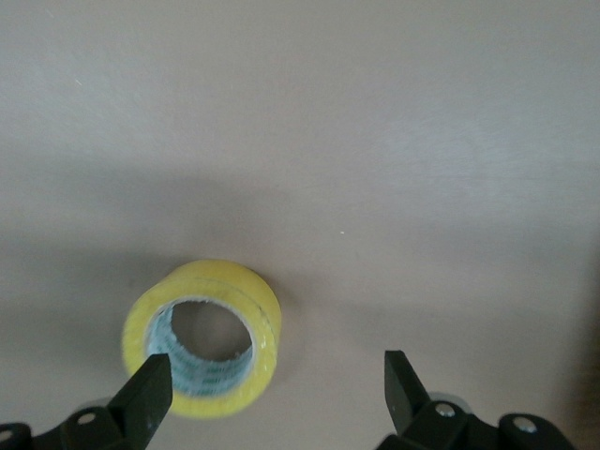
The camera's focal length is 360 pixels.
Straight-line distance, point 347,357 to the tape at 208,330: 12.0 centimeters.
From the lens, the tape at 208,330 is about 30.5 centimeters away.
The estimated distance from point 440,286 to point 184,174 is 22.5 centimeters.
The distance from the camera to point 347,357 comes out to 30.7 centimeters.
The actual distance between point 344,143 and point 419,324 is close to 16.1 centimeters.
Seen from the camera, point 184,174 lies at a depth of 28.6 centimeters.
